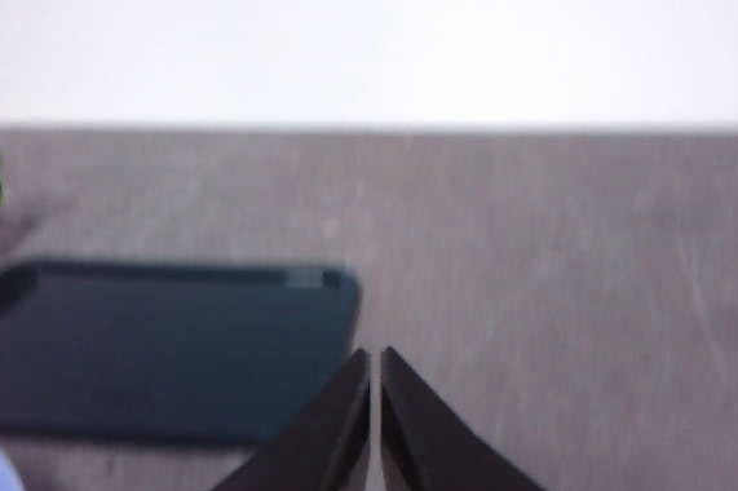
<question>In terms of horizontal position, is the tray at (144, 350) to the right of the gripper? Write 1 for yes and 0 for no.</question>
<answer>0</answer>
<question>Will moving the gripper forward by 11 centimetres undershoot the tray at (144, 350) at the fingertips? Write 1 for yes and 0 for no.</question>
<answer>1</answer>
